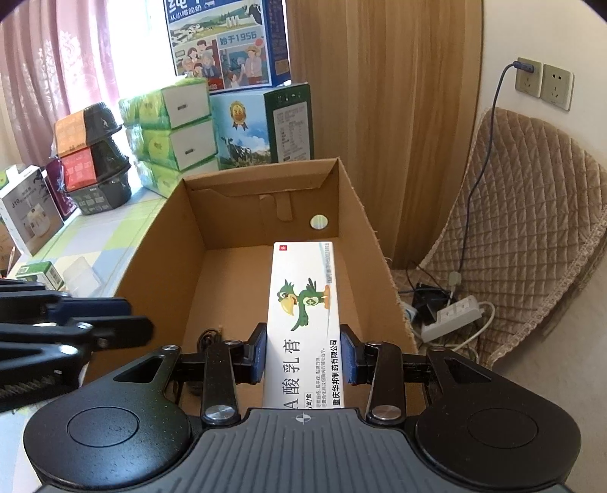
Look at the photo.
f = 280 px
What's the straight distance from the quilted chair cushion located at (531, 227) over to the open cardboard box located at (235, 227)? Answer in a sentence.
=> A string stretched from the quilted chair cushion located at (531, 227) to the open cardboard box located at (235, 227) would measure 55.0 cm.
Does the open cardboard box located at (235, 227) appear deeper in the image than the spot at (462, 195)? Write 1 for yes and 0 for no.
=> 0
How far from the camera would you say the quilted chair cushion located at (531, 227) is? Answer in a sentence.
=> The camera is separated from the quilted chair cushion located at (531, 227) by 42.4 cm.
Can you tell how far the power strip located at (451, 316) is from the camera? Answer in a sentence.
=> The power strip located at (451, 316) sits 58.0 cm from the camera.
